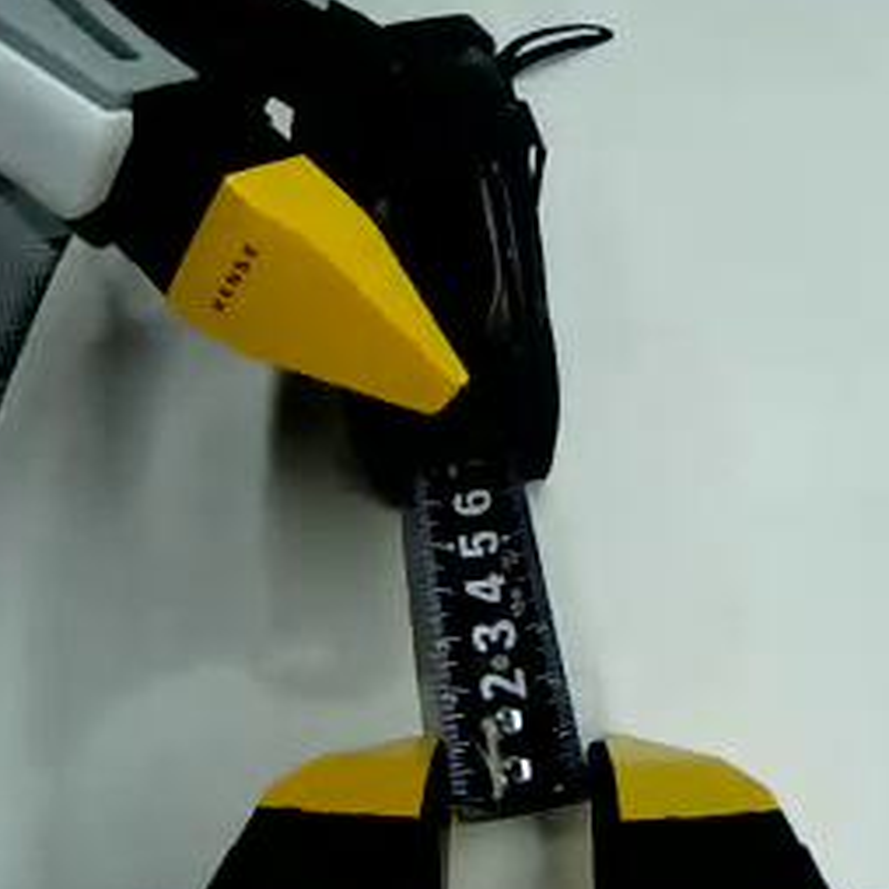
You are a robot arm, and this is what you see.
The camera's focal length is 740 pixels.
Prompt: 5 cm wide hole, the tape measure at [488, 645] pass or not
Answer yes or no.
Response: Yes.

